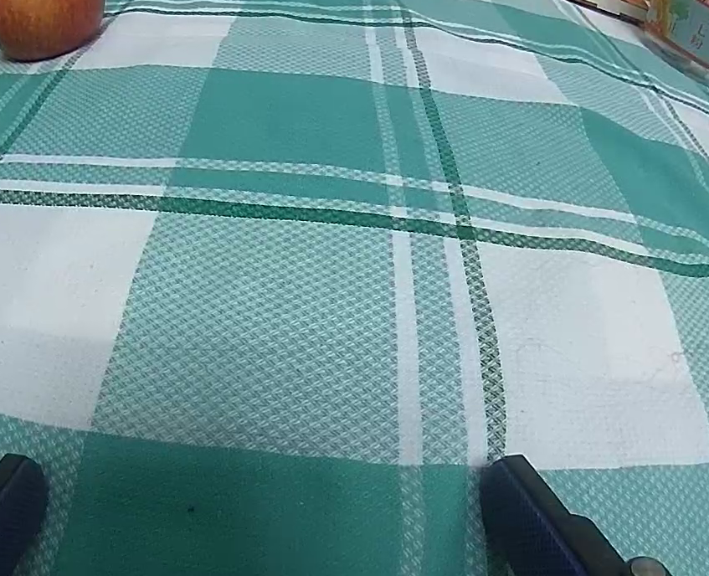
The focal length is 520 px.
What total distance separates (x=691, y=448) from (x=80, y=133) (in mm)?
247

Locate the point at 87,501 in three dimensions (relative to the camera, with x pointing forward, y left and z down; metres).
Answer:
(0.097, 0.058, 0.048)

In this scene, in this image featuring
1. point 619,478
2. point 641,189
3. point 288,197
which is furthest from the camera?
point 641,189

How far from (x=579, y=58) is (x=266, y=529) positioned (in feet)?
1.100

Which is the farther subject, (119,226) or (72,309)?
(119,226)

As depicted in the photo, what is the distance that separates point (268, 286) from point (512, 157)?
0.122 metres

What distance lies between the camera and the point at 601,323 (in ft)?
0.504

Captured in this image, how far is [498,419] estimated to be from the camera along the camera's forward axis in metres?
0.127

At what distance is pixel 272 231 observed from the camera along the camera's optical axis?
0.158 metres

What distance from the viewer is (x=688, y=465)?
0.126 m

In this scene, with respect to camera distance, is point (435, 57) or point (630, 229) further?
point (435, 57)

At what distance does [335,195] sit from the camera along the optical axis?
6.77 inches

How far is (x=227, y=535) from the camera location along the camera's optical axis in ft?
0.324

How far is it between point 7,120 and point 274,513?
7.91 inches

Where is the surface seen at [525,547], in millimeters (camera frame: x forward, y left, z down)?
(91, -36, 51)

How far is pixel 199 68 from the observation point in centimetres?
22.1

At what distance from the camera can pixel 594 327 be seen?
0.152 metres

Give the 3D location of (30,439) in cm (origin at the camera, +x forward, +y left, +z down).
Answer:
(10.3, 7.7, 3.7)

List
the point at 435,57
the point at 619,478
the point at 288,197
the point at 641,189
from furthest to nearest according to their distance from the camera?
the point at 435,57
the point at 641,189
the point at 288,197
the point at 619,478

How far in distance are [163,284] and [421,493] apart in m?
0.089

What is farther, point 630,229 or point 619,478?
point 630,229

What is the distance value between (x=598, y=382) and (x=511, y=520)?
2.37 inches

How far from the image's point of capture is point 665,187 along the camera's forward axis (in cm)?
21.3
